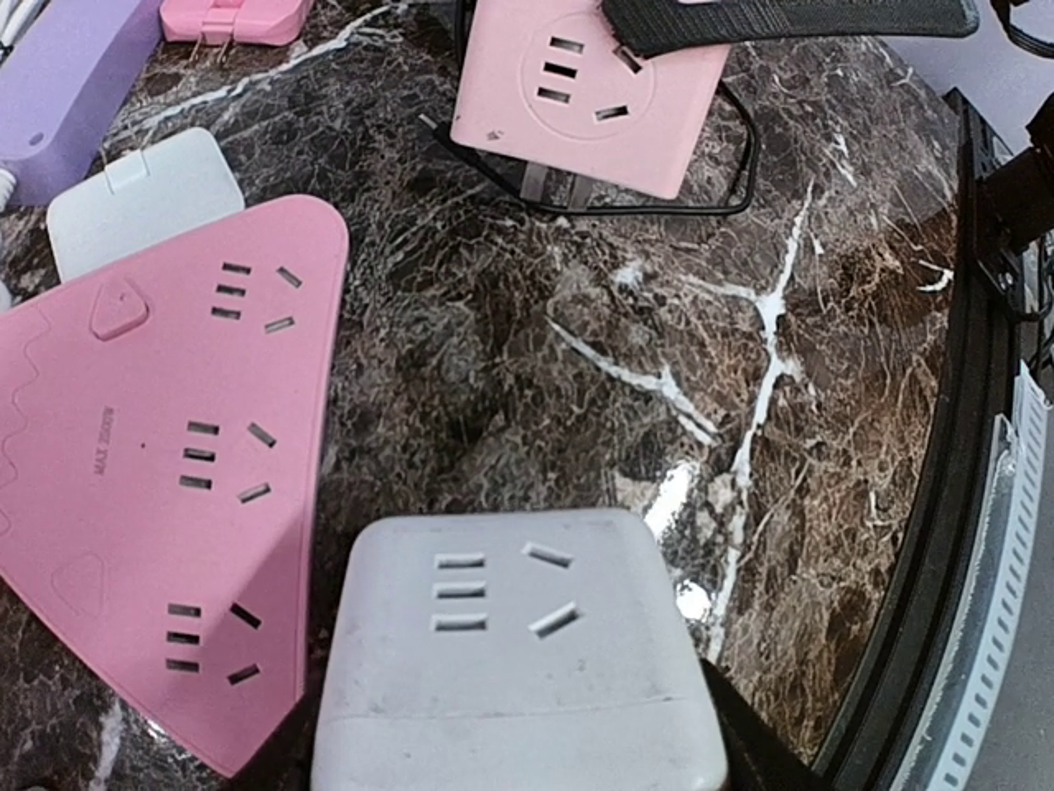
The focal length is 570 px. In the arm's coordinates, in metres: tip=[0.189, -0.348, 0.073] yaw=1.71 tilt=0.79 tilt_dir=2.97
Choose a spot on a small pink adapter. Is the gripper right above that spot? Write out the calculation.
Small pink adapter: pixel (214, 23)
Spot straight below the gripper: (526, 697)
Error right in the image ≈ -0.114 m
Error up in the image ≈ 0.225 m
Image right, in the arm's axes = (cos(yaw), sin(yaw)) = (cos(1.71), sin(1.71)) = (-0.139, 0.990)
Image up, in the arm's axes = (-sin(yaw), cos(yaw)) = (-0.990, -0.139)
Move = error right × image right + error up × image up = -0.114 × (-0.139, 0.990) + 0.225 × (-0.990, -0.139) = (-0.207, -0.144) m
Target = tip + move = (0.189, -0.348) + (-0.207, -0.144) = (-0.018, -0.492) m
Length of the move = √((-0.207)² + (-0.144)²) = 0.252 m
Lined up (within 0.02 m)? 0.252 ≥ 0.02, so no
